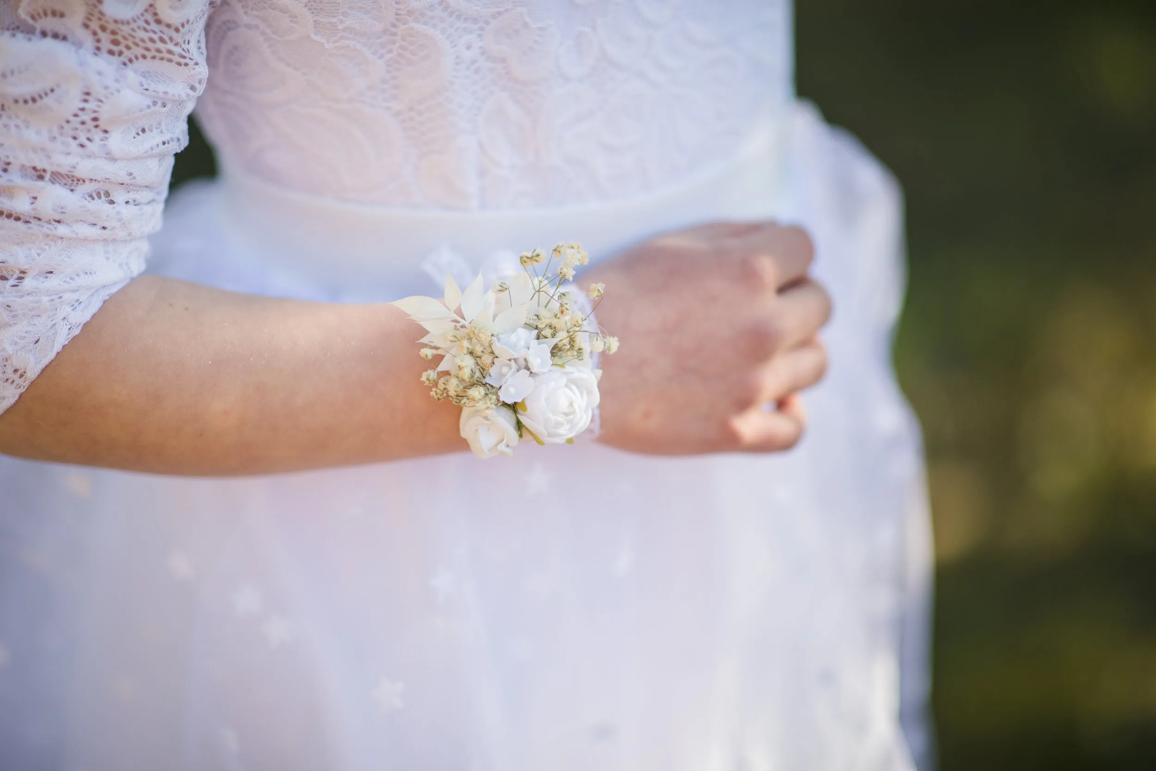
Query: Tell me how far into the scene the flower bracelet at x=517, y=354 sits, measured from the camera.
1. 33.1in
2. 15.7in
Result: 2.
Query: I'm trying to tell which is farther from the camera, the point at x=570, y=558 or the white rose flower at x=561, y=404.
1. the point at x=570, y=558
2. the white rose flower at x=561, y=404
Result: 1.
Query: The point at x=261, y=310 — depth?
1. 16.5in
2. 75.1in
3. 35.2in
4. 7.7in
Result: 1.
